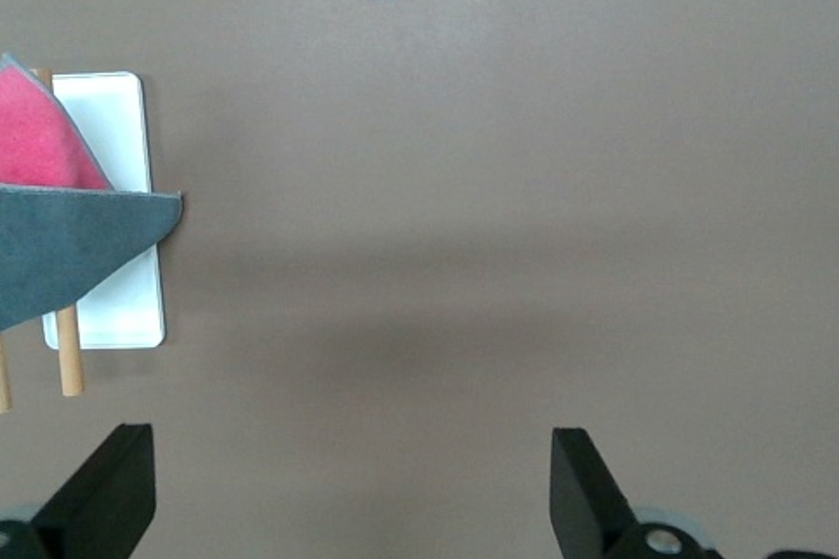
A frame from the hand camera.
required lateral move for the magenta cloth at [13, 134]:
left
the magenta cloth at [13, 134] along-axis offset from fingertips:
293 millimeters
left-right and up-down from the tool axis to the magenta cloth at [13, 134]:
left: 249 millimeters and up: 72 millimeters
